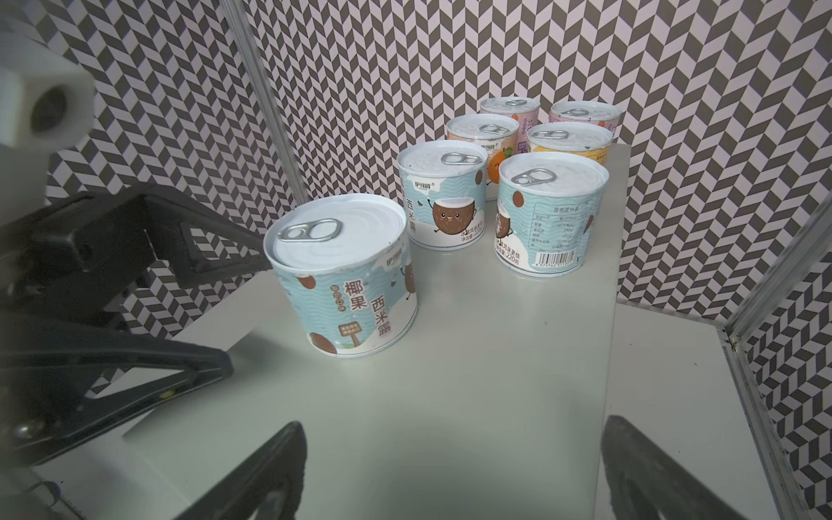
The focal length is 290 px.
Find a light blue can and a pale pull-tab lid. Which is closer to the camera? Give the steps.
Light blue can: at (553, 185), depth ≈ 19.2 cm
Pale pull-tab lid: at (293, 233), depth ≈ 15.9 cm
Comparison: 15.9 < 19.2
Answer: pale pull-tab lid
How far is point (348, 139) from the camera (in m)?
0.759
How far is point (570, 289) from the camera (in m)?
0.208
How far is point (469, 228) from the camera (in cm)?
24.7
